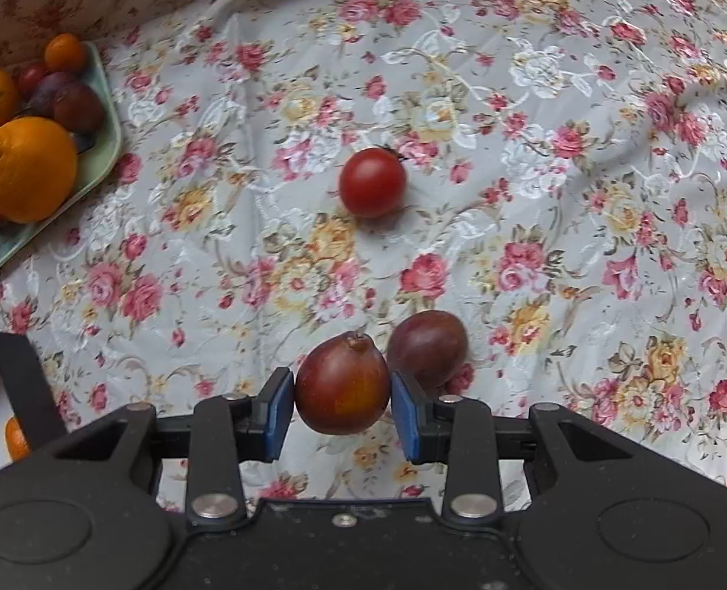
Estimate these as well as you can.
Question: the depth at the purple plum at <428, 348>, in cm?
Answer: Looks like 18.5 centimeters.

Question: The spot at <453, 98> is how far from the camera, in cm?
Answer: 23.1 centimeters.

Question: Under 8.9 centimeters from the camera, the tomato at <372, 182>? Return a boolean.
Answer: False

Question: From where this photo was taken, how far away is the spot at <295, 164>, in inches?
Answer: The spot at <295, 164> sits about 9.1 inches away.

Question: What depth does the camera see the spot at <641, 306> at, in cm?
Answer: Roughly 20.6 centimeters from the viewpoint.

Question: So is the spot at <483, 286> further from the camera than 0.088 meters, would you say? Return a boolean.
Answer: True

